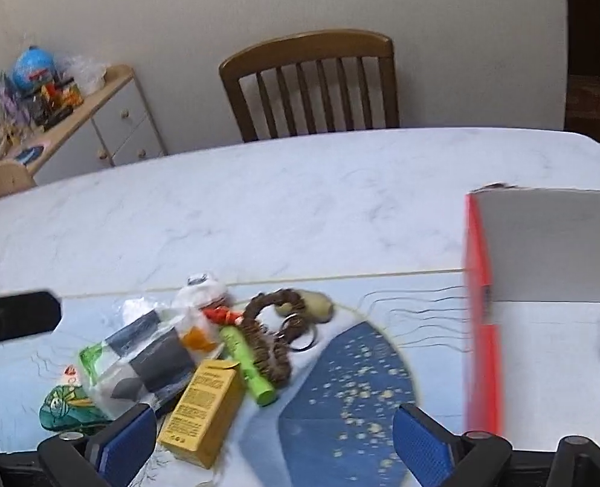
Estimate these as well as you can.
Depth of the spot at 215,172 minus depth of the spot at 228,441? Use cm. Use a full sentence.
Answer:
Depth-wise, the spot at 215,172 exceeds the spot at 228,441 by 32.9 centimeters.
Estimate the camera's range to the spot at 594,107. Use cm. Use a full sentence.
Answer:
The picture puts the spot at 594,107 at a depth of 221.3 centimeters.
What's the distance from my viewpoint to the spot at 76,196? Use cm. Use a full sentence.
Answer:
From the lens, the spot at 76,196 is about 70.0 centimeters away.
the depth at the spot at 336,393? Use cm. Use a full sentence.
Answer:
The z-distance from the camera to the spot at 336,393 is 32.4 centimeters.
